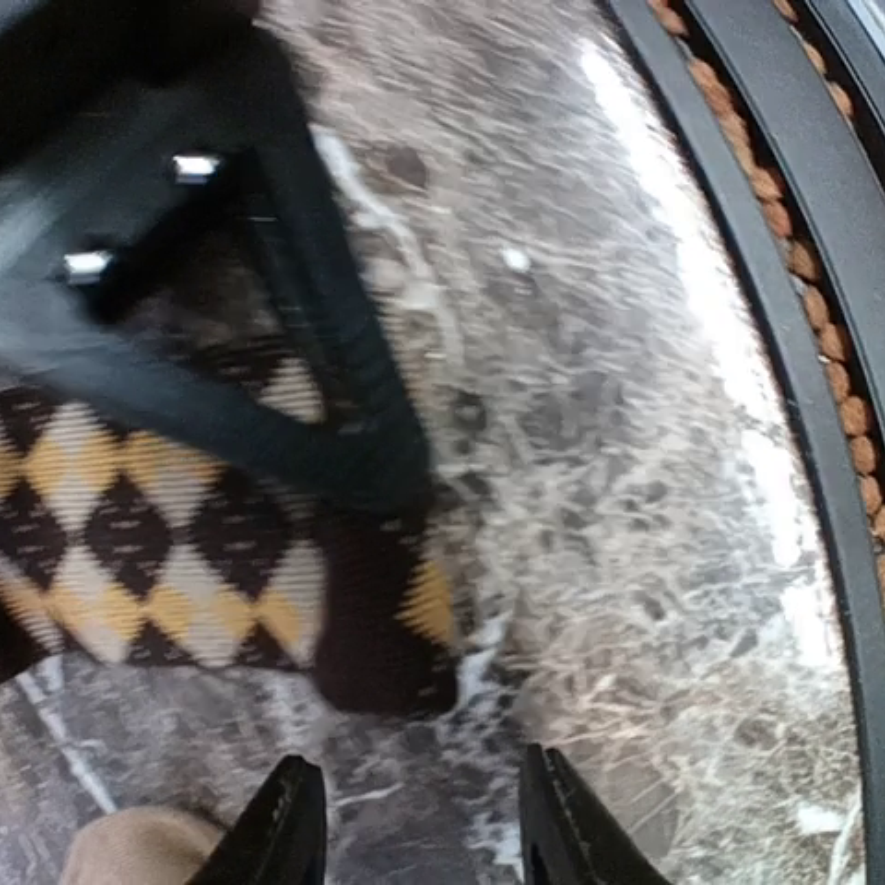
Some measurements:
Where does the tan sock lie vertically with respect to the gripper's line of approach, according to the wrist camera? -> Down: 58mm
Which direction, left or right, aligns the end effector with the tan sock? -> Left
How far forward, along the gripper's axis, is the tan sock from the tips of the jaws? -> 12mm
